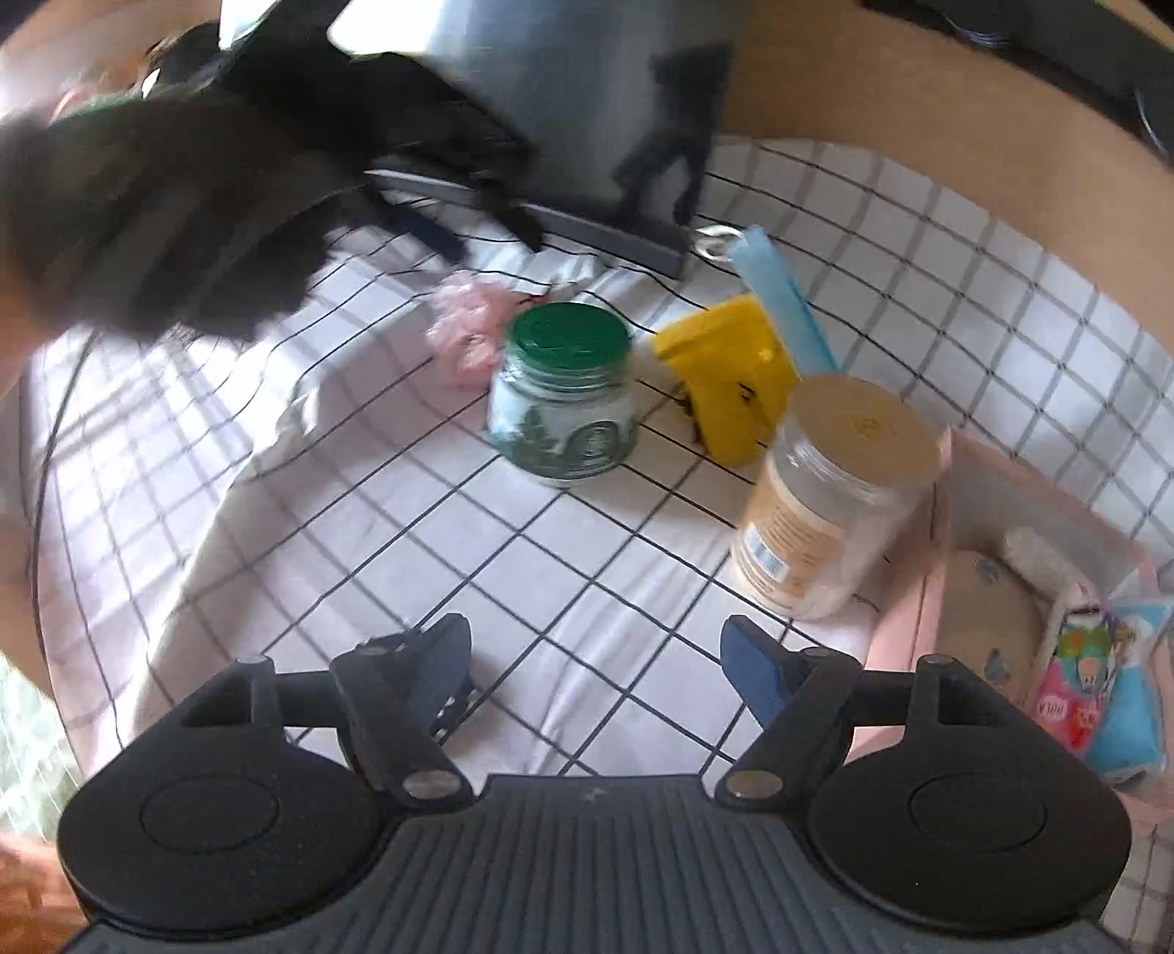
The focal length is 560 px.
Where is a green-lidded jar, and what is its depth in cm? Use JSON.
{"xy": [566, 397], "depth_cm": 26.7}
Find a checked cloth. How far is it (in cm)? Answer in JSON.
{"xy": [412, 529], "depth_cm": 29.2}
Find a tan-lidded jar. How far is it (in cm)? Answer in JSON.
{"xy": [830, 500], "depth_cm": 21.0}
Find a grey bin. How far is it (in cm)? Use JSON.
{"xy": [588, 111], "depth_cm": 26.5}
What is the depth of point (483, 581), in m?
0.28
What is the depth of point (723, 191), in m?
0.36
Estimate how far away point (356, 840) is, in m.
0.05
